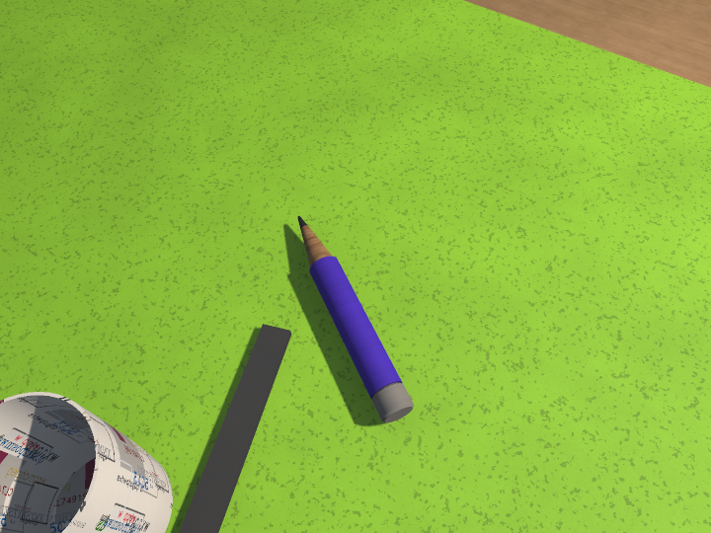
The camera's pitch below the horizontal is 58 degrees.
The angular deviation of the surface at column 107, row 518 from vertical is 0 degrees.
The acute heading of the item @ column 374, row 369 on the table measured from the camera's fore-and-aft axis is 20 degrees.
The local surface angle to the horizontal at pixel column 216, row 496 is 0 degrees.
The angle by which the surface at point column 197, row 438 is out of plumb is 90 degrees.
